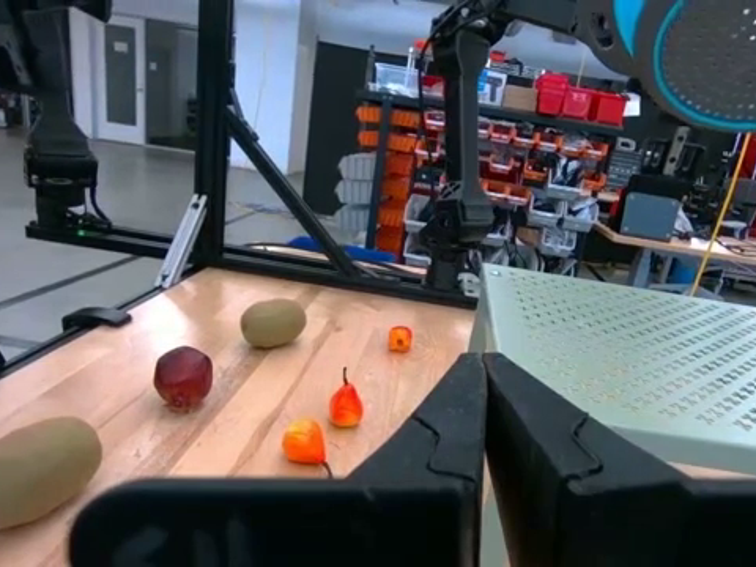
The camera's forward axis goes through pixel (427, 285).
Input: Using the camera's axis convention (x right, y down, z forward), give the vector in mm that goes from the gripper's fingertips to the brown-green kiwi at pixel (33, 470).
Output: [-232, 84, 173]
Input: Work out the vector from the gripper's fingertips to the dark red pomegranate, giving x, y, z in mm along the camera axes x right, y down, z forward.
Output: [-207, 51, 297]
